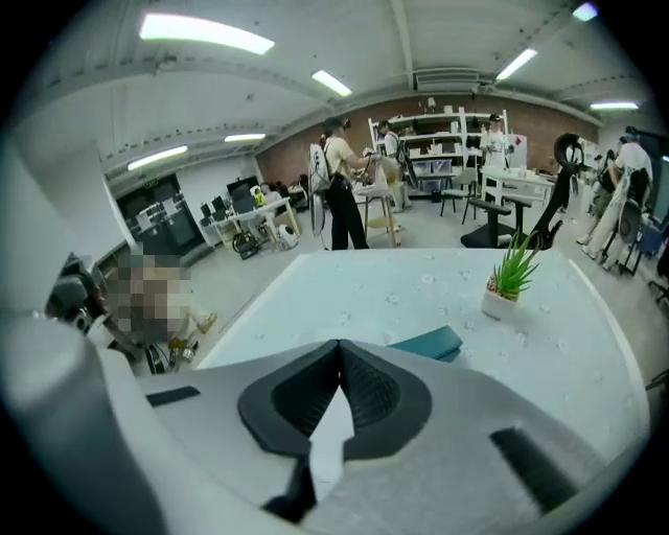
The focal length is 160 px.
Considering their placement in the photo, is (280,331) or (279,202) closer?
(280,331)

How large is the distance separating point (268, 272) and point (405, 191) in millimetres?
2921

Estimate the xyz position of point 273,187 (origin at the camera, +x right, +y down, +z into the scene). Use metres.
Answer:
(-1.477, -1.772, 3.336)

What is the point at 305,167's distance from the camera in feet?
15.033

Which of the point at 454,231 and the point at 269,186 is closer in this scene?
the point at 454,231

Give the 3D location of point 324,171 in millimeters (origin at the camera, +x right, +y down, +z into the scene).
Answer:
(-106, -820, 1296)

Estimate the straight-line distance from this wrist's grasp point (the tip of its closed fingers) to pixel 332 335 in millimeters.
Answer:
147

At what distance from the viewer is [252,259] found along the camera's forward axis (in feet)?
8.742

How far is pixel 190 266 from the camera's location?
3474 millimetres

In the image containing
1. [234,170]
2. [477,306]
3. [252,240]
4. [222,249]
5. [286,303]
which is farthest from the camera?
[234,170]

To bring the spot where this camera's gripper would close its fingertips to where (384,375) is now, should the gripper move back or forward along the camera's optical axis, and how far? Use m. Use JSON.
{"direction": "back", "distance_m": 0.042}

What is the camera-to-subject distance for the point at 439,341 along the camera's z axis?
0.148 m

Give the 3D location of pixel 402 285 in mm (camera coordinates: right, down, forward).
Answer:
(131, 45, 293)

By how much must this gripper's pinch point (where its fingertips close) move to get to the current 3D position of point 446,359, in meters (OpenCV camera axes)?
(0.137, 0.061, 0.039)

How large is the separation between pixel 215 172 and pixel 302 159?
300.2 cm

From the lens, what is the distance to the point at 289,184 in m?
5.166

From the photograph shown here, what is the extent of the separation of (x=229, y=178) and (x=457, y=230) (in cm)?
655.7

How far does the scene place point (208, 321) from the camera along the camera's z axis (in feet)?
4.483

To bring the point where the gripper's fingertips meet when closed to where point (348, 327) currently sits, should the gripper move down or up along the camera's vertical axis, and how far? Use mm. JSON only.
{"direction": "down", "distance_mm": 52}

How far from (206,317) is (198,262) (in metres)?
3.363

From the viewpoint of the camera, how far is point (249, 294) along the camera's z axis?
1.791 metres

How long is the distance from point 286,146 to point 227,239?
3.580 m

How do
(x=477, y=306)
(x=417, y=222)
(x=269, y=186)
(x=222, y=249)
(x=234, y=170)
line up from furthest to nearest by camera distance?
(x=234, y=170), (x=222, y=249), (x=269, y=186), (x=417, y=222), (x=477, y=306)

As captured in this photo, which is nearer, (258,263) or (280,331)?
(280,331)

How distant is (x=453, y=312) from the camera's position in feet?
0.695

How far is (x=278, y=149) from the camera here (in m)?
4.593

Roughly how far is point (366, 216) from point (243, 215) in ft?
7.113
